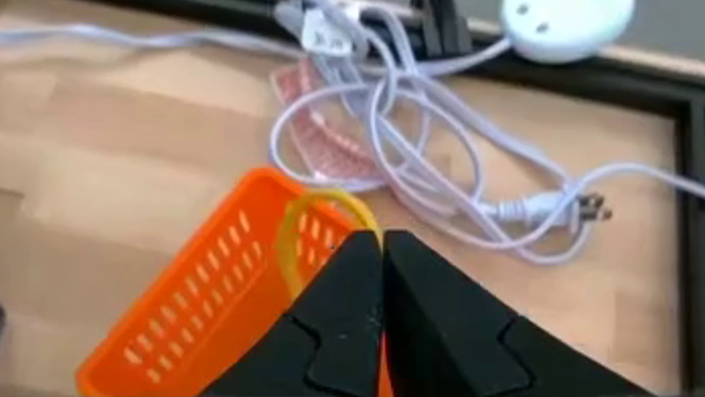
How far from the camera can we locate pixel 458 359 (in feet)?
0.225

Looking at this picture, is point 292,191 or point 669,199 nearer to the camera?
point 292,191

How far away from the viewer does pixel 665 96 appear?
13.94 inches

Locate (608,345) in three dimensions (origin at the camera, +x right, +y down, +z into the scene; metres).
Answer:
(0.118, 0.067, 0.312)

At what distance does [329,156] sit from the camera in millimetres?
330

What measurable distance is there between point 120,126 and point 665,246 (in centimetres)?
28.8

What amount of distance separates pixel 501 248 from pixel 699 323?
3.64 inches

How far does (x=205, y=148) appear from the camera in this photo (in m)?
0.346

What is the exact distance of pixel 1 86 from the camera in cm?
35.6

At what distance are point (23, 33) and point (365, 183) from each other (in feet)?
0.716

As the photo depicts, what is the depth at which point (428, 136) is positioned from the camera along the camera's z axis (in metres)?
0.350

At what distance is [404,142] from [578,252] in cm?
10.3

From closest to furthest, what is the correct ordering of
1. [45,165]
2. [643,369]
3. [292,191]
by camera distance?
[292,191] → [643,369] → [45,165]

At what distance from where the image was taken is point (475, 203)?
0.324 metres

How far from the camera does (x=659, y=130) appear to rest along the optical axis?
14.25 inches

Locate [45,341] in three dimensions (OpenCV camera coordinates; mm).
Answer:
(-140, 65, 300)

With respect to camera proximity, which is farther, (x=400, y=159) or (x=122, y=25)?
(x=122, y=25)
